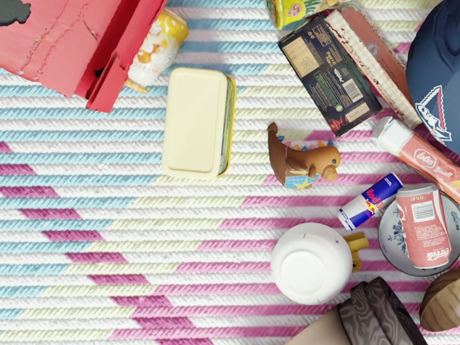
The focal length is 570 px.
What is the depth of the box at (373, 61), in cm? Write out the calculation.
Edges: (334, 10), (421, 122)
Physical size ≈ 18.4 cm
Size in pixels = √((421 − 334)² + (122 − 10)²) = 142 px
Depth = focal length × physical size / size in pixels = 570 × 18.4 / 142 = 73.9 cm
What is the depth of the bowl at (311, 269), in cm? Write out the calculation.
Edges: (311, 222), (311, 305)
Physical size ≈ 10.6 cm
Size in pixels = 305 − 222 = 83 px
Depth = focal length × physical size / size in pixels = 570 × 10.6 / 83 = 72.8 cm
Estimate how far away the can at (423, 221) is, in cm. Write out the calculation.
Edges: (415, 185), (433, 268)
Physical size ≈ 10.5 cm
Size in pixels = √((433 − 415)² + (268 − 185)²) = 85 px
Depth = focal length × physical size / size in pixels = 570 × 10.5 / 85 = 70.4 cm
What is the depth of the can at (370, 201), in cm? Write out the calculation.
Edges: (341, 222), (400, 181)
Physical size ≈ 9.6 cm
Size in pixels = √((400 − 341)² + (222 − 181)²) = 72 px
Depth = focal length × physical size / size in pixels = 570 × 9.6 / 72 = 76.0 cm
